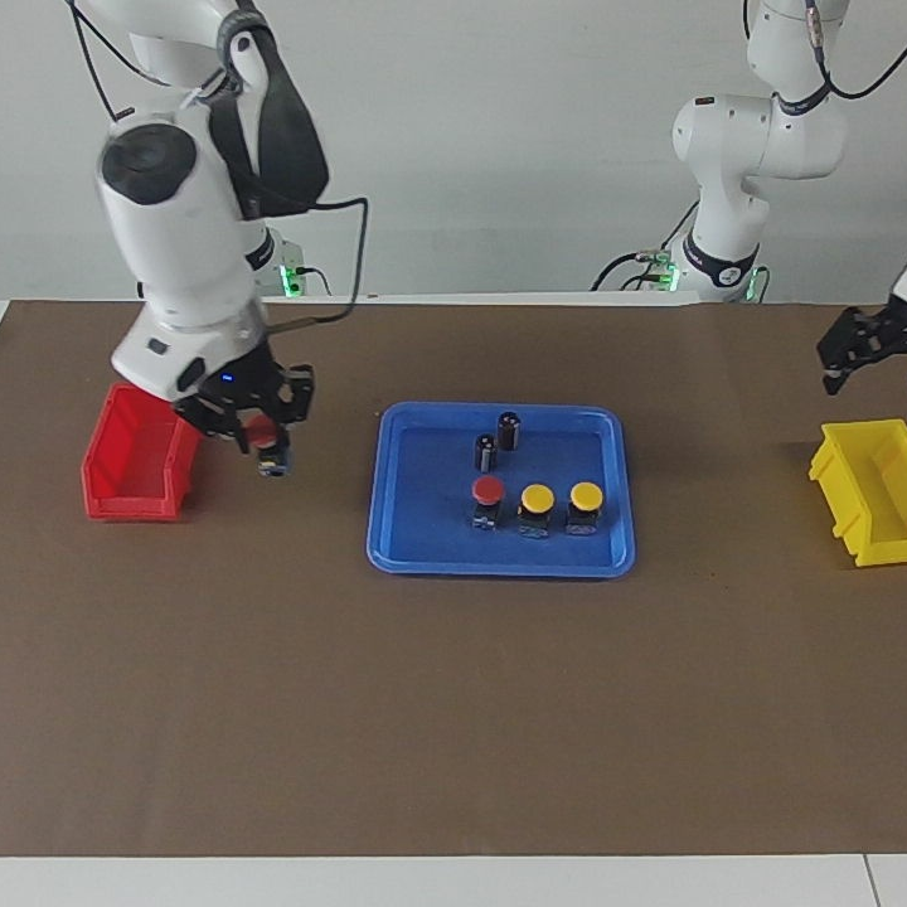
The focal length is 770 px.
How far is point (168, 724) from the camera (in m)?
0.855
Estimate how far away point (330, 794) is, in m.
0.816
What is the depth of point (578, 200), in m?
1.842
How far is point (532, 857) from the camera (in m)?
0.780
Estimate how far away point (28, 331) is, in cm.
119.0
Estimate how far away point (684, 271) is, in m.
1.348
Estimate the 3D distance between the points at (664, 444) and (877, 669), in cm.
38.4
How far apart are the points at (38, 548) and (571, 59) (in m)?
1.312
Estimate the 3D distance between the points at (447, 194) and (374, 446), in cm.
96.4
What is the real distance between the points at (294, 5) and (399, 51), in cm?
21.2
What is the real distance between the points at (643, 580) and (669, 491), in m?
0.142
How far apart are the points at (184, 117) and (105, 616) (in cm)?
59.7
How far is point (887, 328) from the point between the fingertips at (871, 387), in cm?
10.5
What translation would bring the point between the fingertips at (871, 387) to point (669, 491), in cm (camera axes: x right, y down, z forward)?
-14.0, 11.9, 26.0
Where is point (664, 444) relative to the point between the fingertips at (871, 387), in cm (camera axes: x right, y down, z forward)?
-13.6, 5.4, 30.6
